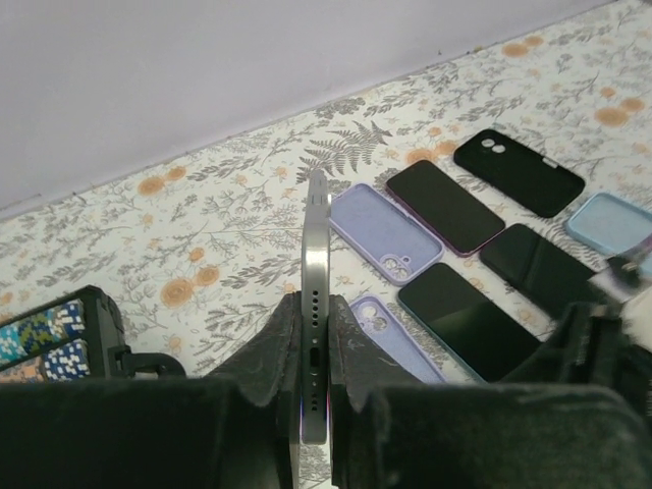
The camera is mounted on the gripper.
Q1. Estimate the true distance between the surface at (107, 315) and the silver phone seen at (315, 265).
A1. 41.3 centimeters

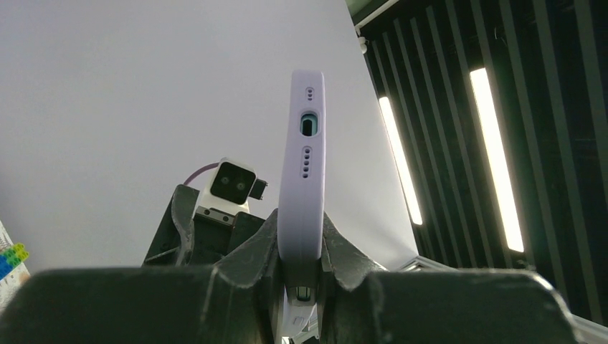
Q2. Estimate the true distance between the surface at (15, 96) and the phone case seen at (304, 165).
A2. 81.4 centimeters

